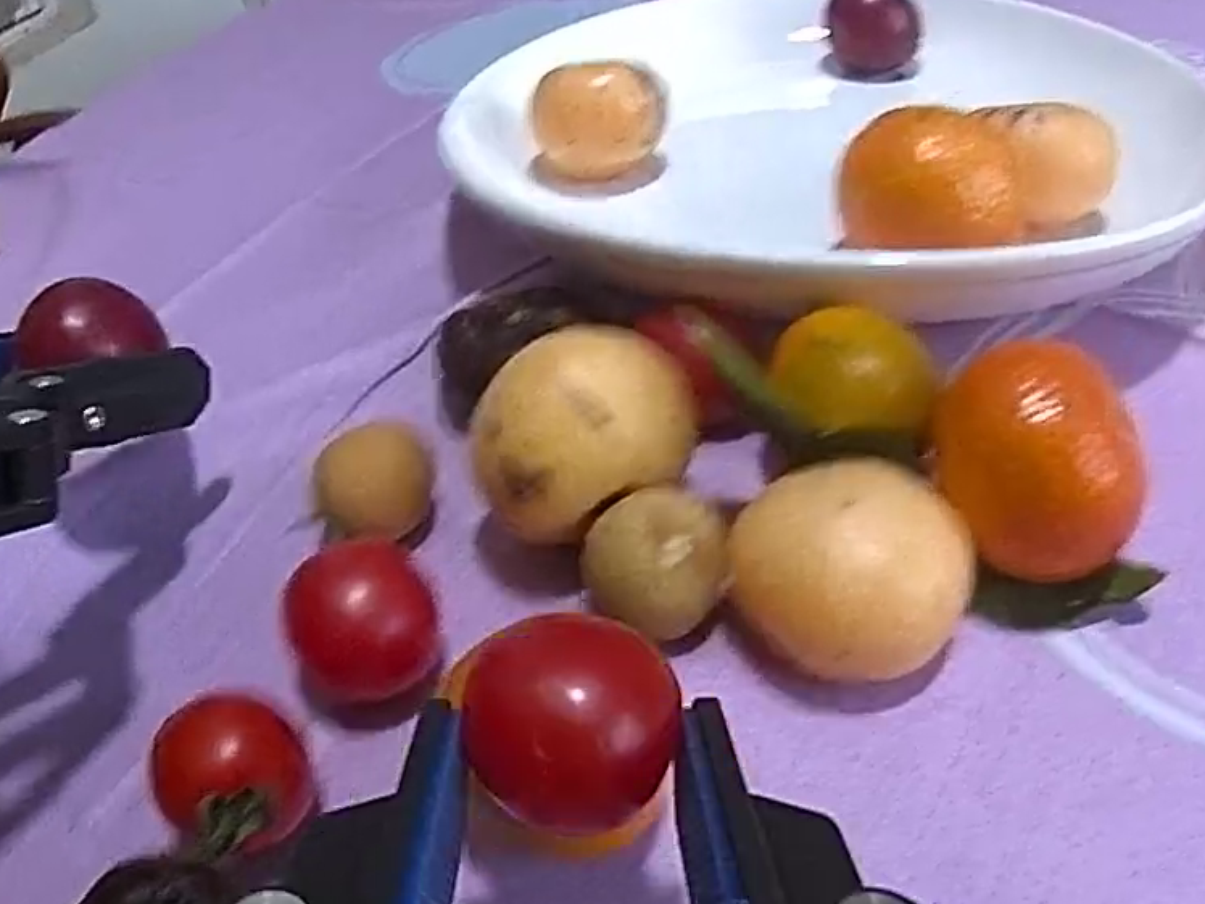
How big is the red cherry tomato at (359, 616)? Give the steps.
Real span ~ 3.1 cm
Edges: (325, 548), (398, 695)
Span in the image = sqrt((398 - 325)**2 + (695 - 548)**2) = 164 px
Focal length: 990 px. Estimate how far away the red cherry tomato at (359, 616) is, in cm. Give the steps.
Depth = focal length * real span / span in the image = 990 * 3.1 / 164 = 18.7 cm
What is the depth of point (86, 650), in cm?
21.3
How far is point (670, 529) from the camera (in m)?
0.180
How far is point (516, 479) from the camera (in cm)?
18.6
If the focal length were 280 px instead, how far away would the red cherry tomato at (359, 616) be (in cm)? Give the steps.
Depth = focal length * real span / span in the image = 280 * 3.1 / 164 = 5.3 cm
